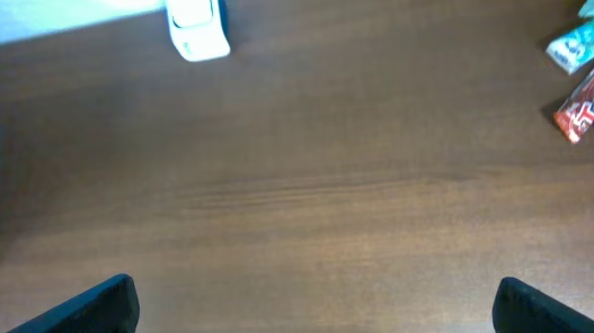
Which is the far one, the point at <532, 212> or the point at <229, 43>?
The point at <229, 43>.
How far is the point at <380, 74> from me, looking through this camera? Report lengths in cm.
58.7cm.
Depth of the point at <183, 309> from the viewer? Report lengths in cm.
53.9cm.
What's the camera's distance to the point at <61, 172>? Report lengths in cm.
66.3cm.
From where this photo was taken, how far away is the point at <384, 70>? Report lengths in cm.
58.7cm.
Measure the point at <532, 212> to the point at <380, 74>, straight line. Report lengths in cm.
29.9cm.
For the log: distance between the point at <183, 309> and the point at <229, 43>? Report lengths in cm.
45.5cm.
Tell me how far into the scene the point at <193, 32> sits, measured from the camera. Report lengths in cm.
61.7cm.
